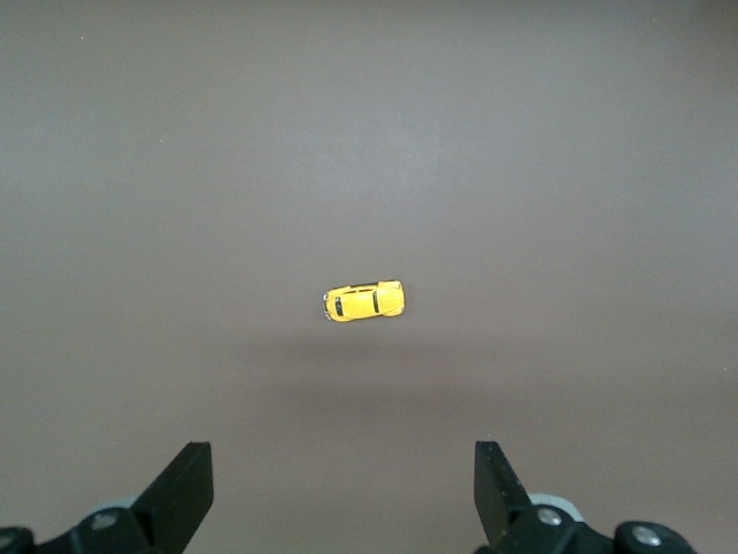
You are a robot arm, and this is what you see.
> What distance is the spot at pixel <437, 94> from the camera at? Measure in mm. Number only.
588
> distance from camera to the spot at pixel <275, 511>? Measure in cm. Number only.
66.2
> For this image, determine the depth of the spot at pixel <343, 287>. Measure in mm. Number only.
616
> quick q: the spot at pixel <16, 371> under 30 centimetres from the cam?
No
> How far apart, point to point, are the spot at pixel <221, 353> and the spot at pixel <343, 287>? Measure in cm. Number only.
20.0
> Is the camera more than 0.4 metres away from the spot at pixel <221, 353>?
Yes
